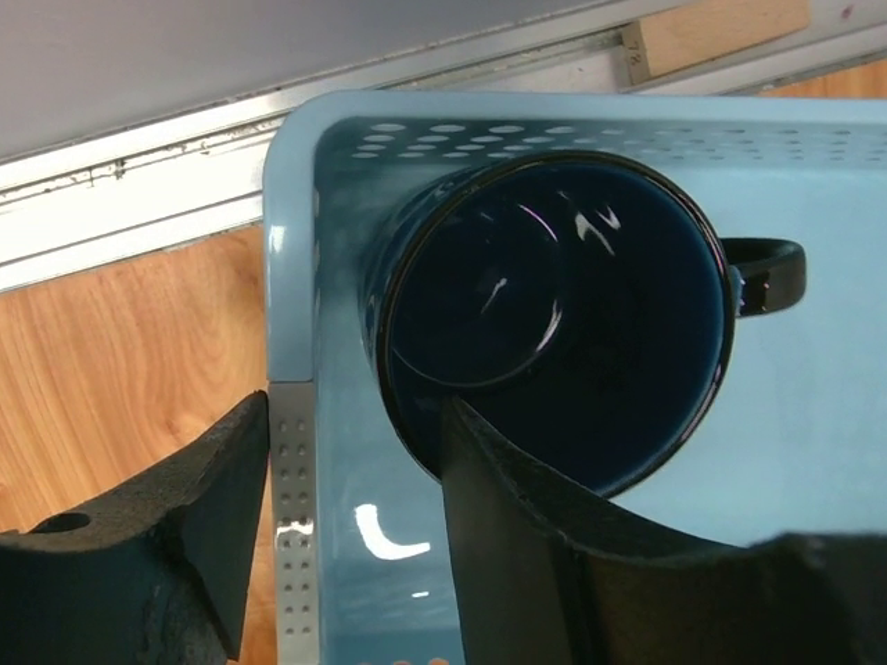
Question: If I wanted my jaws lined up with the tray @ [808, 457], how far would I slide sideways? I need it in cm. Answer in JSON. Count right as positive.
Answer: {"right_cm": 19.5}

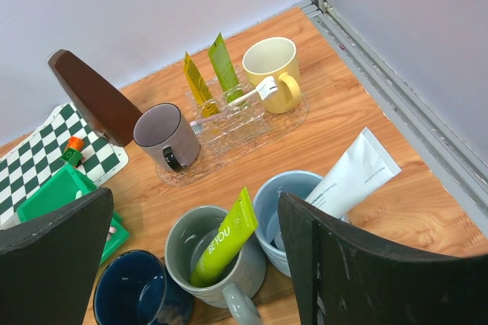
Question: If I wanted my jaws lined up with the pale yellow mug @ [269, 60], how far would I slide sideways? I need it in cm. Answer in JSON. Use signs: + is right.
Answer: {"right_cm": 10.7}

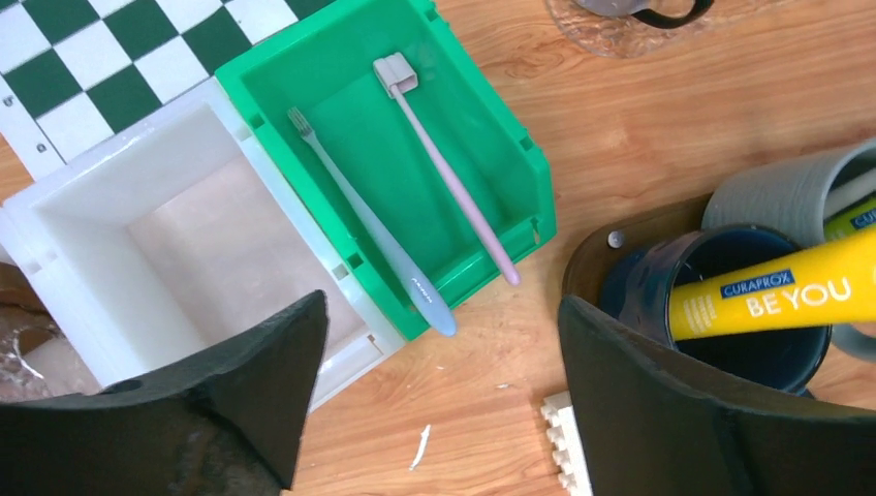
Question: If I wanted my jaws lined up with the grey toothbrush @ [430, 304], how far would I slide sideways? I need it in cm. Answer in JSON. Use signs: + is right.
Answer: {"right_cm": -0.8}

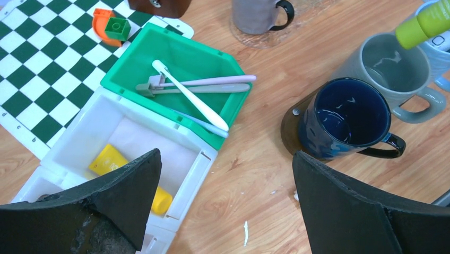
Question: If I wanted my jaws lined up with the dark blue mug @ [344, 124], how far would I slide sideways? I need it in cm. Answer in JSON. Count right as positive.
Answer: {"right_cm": 17.1}

